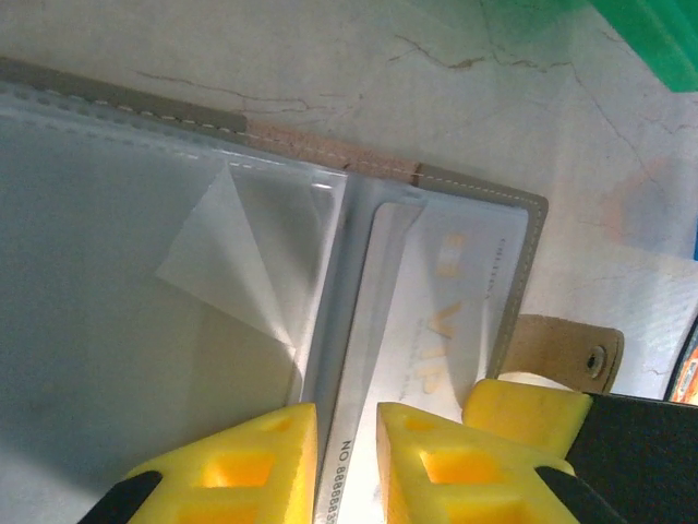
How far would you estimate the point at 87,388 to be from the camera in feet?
0.234

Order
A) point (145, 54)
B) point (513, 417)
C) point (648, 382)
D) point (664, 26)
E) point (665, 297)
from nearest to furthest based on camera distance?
point (145, 54)
point (664, 26)
point (513, 417)
point (665, 297)
point (648, 382)

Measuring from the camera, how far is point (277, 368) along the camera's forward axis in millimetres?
92

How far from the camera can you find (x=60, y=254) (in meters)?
0.065

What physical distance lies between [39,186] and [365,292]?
6.4 centimetres

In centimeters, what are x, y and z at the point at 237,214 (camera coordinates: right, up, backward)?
(-2.0, 0.9, -8.0)

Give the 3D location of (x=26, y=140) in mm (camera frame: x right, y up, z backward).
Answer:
(-45, 18, -61)

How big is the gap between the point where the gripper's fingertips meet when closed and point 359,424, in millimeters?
17

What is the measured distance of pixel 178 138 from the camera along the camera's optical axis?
0.073 m

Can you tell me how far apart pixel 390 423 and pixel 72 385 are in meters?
0.055

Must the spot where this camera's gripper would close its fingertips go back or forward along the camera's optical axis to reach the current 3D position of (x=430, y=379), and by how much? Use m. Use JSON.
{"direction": "forward", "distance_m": 0.027}

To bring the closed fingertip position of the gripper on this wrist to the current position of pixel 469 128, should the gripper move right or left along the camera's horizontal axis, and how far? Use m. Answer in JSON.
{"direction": "right", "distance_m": 0.032}

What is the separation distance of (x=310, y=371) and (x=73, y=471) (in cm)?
4.7

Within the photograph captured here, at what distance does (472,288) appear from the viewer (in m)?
0.121

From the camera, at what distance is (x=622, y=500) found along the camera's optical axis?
87 mm

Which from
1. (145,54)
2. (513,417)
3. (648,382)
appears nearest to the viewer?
(145,54)

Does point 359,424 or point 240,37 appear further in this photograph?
point 359,424

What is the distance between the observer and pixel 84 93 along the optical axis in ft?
0.211

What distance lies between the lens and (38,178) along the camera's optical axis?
0.204 feet

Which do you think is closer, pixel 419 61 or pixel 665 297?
pixel 419 61

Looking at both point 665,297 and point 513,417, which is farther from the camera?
point 665,297

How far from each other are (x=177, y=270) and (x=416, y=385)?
7.2 centimetres

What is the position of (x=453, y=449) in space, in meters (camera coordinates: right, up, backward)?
(0.018, -0.031, -0.070)

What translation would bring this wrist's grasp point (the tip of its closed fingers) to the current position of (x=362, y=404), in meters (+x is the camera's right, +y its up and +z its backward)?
(0.004, 0.000, -0.014)

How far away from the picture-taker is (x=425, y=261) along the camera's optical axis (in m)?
0.106

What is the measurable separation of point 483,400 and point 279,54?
0.343ft

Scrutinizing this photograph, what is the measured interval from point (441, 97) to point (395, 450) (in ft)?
0.262
